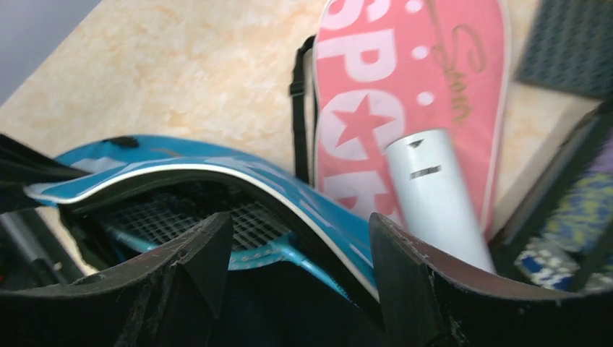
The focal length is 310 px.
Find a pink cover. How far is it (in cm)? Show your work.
Position in the image: (411, 56)
Edges: (320, 114), (501, 114)
Apparent size = 501 - 320 = 181 px
Physical size: about 20.6 cm
Depth = focal length * physical size / apparent size = 310 * 20.6 / 181 = 35.3 cm
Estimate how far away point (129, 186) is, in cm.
18.1
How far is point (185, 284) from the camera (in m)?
0.09
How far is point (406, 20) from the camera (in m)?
0.40
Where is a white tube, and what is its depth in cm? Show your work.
Position in the image: (433, 195)
Edges: (404, 220), (469, 198)
Apparent size = sqrt((469 - 404)^2 + (220 - 198)^2) = 69 px
Physical size: about 6.1 cm
Depth = focal length * physical size / apparent size = 310 * 6.1 / 69 = 27.4 cm
